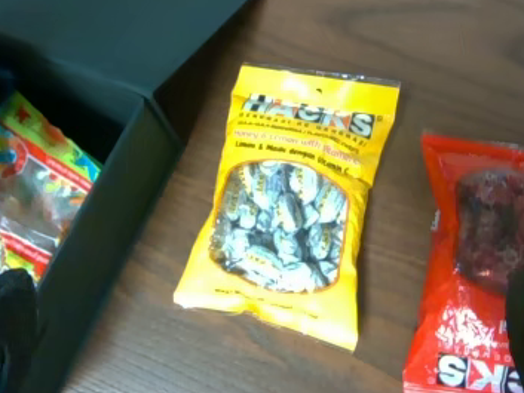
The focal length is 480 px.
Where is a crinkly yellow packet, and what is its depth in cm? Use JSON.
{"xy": [270, 267], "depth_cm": 28.5}
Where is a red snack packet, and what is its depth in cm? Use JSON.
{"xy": [517, 193], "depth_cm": 27.8}
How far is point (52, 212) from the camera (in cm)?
30.5
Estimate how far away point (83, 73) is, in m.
0.29
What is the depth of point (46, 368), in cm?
27.1
